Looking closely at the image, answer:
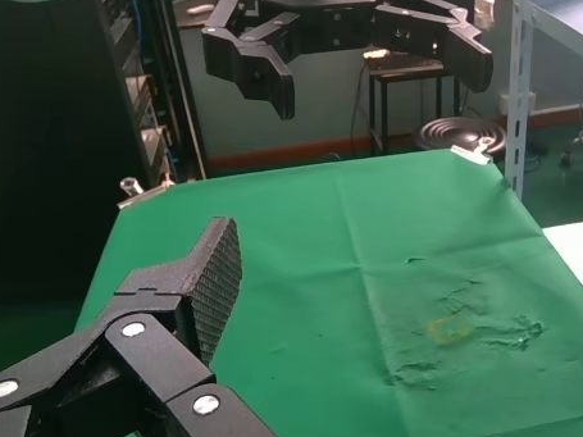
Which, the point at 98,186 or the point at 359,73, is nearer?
the point at 98,186

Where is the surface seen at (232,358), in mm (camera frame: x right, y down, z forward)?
(-62, 155, 644)

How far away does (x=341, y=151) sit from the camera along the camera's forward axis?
119.43 inches

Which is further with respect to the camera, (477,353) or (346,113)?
(346,113)

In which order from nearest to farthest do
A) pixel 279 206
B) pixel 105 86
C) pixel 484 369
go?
pixel 484 369, pixel 279 206, pixel 105 86

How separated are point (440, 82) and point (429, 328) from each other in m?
2.233

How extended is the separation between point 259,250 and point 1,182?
145.9 centimetres

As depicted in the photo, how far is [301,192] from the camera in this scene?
0.921 m

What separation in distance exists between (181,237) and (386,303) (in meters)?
0.340

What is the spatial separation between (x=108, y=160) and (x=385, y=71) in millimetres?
1220

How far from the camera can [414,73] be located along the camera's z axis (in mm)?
2420

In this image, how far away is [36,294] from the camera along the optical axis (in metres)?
2.219

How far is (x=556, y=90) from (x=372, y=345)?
9.640 ft

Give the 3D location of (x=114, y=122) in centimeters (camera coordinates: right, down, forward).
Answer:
(-54.5, -30.4, 186.1)

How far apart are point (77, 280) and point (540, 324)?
1899 mm

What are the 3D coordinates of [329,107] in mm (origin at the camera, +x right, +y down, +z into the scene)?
(205, -577, 2889)

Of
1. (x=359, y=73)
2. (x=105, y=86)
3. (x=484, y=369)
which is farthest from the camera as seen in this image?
(x=359, y=73)

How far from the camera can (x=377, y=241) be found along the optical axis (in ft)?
2.584

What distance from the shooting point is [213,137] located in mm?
3003

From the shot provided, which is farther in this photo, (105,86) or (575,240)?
(105,86)

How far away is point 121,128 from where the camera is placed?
6.144 ft

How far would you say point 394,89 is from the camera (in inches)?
108.58

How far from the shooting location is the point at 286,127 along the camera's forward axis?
9.729ft
